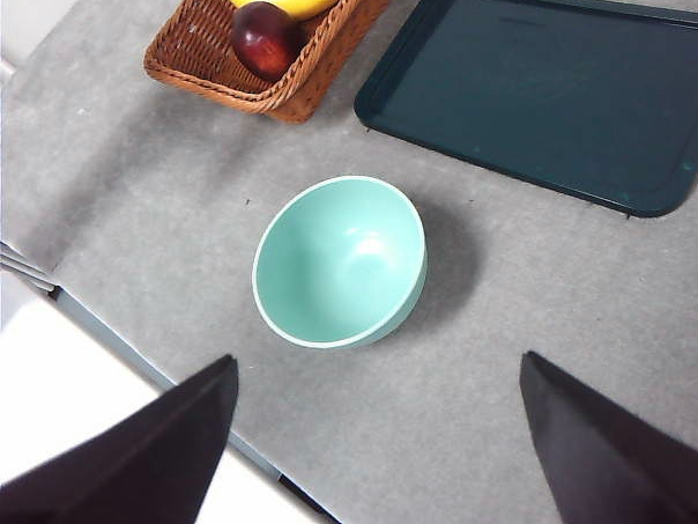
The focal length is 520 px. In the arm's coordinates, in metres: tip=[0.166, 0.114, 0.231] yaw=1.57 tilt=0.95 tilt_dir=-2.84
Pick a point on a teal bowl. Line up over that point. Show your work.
Teal bowl: at (341, 262)
Spot straight below the gripper: (520, 474)
Gap right in the image ≈ -0.108 m
Gap up in the image ≈ 0.145 m
Image right, in the arm's axes = (cos(yaw), sin(yaw)) = (cos(1.57), sin(1.57)) = (0.001, 1.000)
Image up, in the arm's axes = (-sin(yaw), cos(yaw)) = (-1.000, 0.001)
Move = gap right × image right + gap up × image up = -0.108 × (0.001, 1.000) + 0.145 × (-1.000, 0.001) = (-0.145, -0.108) m
Goal = tip + move = (0.166, 0.114) + (-0.145, -0.108) = (0.021, 0.006) m
Distance to move = √((-0.145)² + (-0.108)²) = 0.181 m
Lined up already (within 0.02 m)? 0.181 ≥ 0.02, so no
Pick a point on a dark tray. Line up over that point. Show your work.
Dark tray: at (543, 85)
Spot straight below the gripper: (520, 474)
Gap right in the image ≈ 0.054 m
Gap up in the image ≈ 0.267 m
Image right, in the arm's axes = (cos(yaw), sin(yaw)) = (cos(1.57), sin(1.57)) = (0.001, 1.000)
Image up, in the arm's axes = (-sin(yaw), cos(yaw)) = (-1.000, 0.001)
Move = gap right × image right + gap up × image up = 0.054 × (0.001, 1.000) + 0.267 × (-1.000, 0.001) = (-0.267, 0.054) m
Goal = tip + move = (0.166, 0.114) + (-0.267, 0.054) = (-0.101, 0.168) m
Distance to move = √((-0.267)² + 0.054²) = 0.272 m
Lined up already (within 0.02 m)? 0.272 ≥ 0.02, so no
